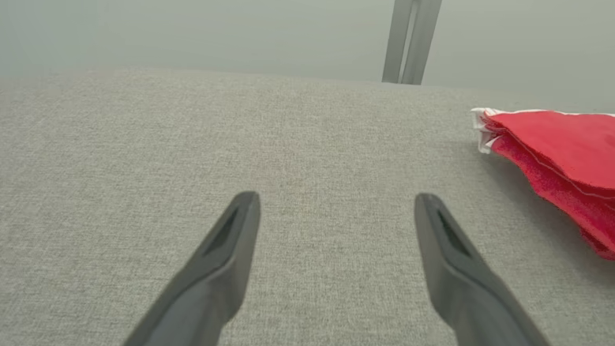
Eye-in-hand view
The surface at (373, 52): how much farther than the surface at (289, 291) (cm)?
It's 52.4 cm farther away.
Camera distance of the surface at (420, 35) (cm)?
About 69.1 cm.
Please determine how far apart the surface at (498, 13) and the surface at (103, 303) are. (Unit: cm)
Approximately 73.0 cm.
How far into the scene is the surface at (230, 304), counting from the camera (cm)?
Around 8.2 cm.
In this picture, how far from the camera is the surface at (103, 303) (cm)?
18.9 cm.
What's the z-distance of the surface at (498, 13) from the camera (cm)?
The camera is 66.1 cm from the surface at (498, 13).
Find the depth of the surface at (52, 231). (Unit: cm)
22.4 cm or so.
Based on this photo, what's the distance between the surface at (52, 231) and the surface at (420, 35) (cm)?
Straight line: 65.0 cm.
